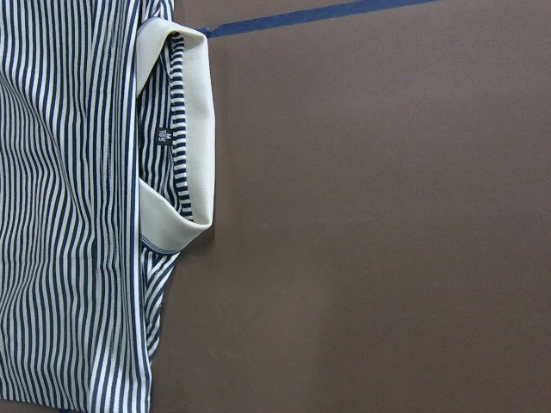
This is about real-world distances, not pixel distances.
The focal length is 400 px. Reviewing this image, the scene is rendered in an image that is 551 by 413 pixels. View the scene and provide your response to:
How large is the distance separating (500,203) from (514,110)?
6.4cm

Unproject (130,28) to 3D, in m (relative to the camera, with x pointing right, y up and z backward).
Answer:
(-0.118, 0.142, -0.321)

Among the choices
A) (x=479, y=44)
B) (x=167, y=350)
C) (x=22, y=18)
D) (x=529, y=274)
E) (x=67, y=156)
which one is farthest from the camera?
(x=22, y=18)

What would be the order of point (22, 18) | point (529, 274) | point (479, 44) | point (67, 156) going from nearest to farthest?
point (529, 274)
point (479, 44)
point (67, 156)
point (22, 18)

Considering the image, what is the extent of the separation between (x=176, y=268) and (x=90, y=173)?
10.5cm

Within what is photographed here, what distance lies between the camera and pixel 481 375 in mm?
256

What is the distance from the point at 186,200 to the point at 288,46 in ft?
0.469

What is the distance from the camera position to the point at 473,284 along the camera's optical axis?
0.262 metres

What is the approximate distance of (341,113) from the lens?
0.294 m

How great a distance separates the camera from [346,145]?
0.953ft

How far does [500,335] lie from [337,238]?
121 millimetres

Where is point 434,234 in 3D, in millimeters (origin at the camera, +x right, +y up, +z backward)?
(107, -20, -271)

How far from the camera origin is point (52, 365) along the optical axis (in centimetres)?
31.7

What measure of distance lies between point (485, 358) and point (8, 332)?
1.197 feet

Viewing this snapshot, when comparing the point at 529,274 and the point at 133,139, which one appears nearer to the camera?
the point at 529,274

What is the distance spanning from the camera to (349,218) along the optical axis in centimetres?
28.5

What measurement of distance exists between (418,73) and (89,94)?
0.261m

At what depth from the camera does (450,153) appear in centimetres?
27.3

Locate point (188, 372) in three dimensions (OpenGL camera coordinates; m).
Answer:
(-0.066, -0.127, -0.300)

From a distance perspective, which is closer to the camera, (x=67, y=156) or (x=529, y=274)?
(x=529, y=274)

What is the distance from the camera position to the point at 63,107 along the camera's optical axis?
1.107 feet

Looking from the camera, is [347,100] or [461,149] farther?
[347,100]

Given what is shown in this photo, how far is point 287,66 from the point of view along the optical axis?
0.307m
